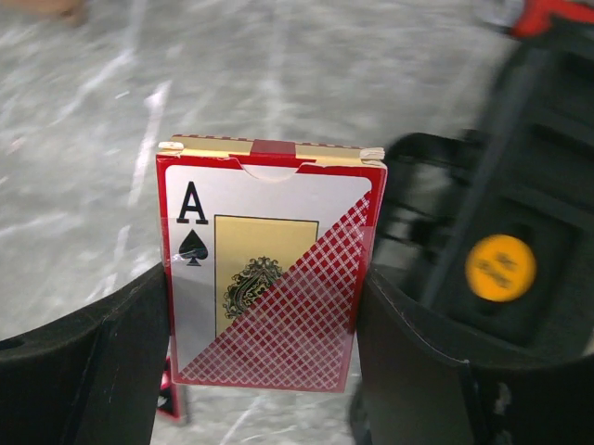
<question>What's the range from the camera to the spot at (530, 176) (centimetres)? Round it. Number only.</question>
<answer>30</answer>
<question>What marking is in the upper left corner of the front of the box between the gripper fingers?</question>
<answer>A black letter A above a spade</answer>
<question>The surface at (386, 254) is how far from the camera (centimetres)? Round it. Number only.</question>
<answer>32</answer>
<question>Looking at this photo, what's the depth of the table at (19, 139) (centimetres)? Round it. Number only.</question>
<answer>30</answer>
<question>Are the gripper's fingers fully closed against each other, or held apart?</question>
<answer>Held apart, around an object</answer>
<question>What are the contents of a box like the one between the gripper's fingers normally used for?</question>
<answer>They are normally used for playing card games.</answer>
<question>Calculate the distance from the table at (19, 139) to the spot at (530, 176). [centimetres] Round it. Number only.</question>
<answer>38</answer>
